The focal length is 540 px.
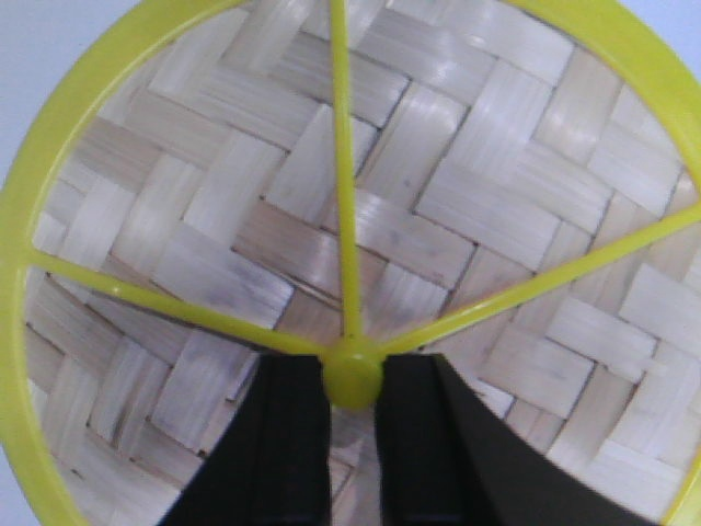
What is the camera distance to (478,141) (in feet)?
0.450

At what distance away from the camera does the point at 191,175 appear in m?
0.138

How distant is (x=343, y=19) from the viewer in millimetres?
140

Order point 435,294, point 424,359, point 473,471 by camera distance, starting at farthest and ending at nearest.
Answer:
point 435,294 > point 424,359 > point 473,471

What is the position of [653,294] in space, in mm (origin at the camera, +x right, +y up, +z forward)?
(77, -11, 137)

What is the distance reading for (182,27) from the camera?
144mm

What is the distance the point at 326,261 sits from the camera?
0.132 m

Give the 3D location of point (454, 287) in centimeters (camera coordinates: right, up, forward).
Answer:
(2.6, -0.9, 13.3)

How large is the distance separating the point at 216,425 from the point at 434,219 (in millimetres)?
73

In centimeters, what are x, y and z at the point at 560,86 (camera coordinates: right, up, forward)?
(5.6, 4.3, 14.3)

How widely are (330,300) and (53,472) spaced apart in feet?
0.263

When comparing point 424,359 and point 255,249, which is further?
point 255,249

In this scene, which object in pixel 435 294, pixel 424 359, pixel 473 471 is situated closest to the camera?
pixel 473 471

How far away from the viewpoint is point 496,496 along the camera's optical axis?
0.072 m

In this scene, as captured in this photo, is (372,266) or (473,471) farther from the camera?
(372,266)

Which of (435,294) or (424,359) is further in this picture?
(435,294)

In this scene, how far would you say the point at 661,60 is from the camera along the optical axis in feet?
0.473

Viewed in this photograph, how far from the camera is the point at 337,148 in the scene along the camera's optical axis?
13.5cm

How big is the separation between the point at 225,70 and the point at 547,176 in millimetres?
88

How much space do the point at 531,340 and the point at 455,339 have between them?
20mm

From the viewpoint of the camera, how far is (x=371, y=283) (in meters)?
0.131

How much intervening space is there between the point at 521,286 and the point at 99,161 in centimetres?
11.3
